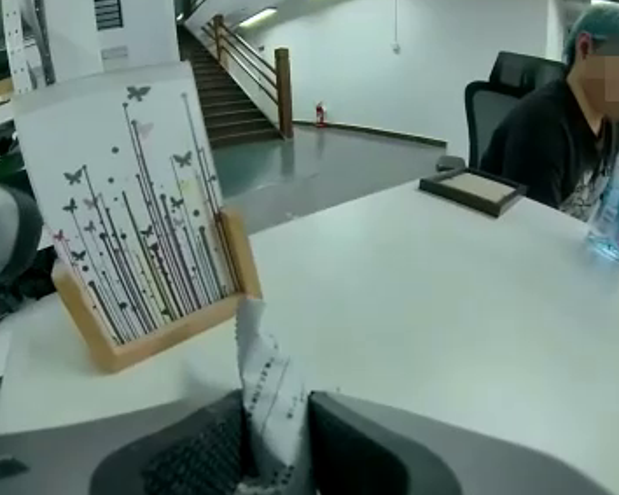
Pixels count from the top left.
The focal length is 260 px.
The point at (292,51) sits 4467 mm from the camera.
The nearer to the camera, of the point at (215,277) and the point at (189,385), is the point at (189,385).
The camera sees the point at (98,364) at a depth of 121 mm.
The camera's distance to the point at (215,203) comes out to 142 mm.
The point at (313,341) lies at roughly 141 mm from the camera.
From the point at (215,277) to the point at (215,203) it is 43 mm.
